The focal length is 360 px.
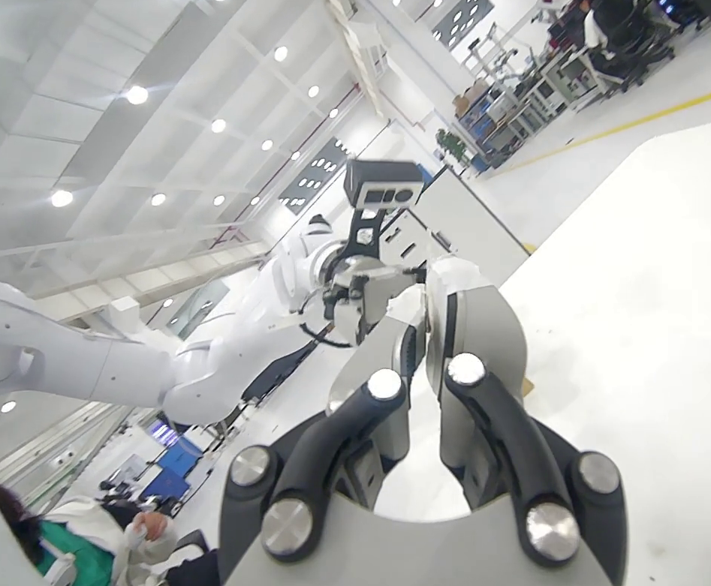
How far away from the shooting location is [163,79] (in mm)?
3421

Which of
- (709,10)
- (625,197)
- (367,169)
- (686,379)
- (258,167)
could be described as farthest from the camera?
(258,167)

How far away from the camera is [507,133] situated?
4.963 metres

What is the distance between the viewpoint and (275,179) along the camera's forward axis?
19.965ft

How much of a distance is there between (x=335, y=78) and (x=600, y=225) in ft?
19.470

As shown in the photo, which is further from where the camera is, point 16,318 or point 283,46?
point 283,46

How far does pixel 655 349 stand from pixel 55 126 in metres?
4.057

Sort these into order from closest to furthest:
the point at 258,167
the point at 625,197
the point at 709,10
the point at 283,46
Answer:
the point at 625,197 → the point at 709,10 → the point at 283,46 → the point at 258,167

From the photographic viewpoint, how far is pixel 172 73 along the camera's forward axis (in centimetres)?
344.3

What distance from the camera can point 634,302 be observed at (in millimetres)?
299

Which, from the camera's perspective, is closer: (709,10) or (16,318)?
(16,318)

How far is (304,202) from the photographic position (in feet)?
20.120

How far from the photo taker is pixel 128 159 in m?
3.934

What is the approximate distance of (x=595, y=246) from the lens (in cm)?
42.6

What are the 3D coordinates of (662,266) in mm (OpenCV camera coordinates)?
(292, -24, 300)

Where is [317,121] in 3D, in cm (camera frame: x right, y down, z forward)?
(-57.7, -274.6, 586.0)

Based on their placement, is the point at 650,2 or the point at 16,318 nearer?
the point at 16,318

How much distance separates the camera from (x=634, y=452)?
20.4 centimetres

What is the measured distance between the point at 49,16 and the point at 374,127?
13.916 feet

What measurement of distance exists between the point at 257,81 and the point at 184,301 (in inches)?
142.07

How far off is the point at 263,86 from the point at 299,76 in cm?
62.8

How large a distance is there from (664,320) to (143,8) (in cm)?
374.1

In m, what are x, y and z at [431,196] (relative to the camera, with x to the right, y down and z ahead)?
(0.392, -0.482, 1.785)
